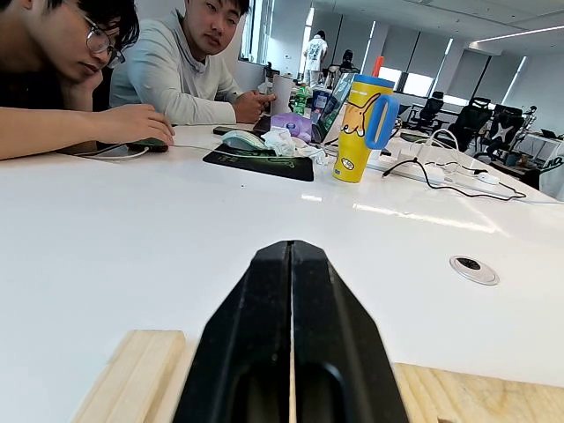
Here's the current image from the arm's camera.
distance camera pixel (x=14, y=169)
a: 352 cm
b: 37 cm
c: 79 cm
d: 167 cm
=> b
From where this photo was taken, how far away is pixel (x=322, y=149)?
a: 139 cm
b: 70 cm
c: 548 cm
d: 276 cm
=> b
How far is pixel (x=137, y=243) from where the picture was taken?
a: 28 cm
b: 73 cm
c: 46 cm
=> a
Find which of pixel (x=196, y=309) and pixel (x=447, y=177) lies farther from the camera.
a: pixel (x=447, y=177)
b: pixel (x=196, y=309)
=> a
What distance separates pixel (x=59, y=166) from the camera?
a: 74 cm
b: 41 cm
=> b
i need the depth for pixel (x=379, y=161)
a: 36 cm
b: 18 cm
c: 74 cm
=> c
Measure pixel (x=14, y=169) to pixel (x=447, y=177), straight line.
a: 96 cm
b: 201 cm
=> a
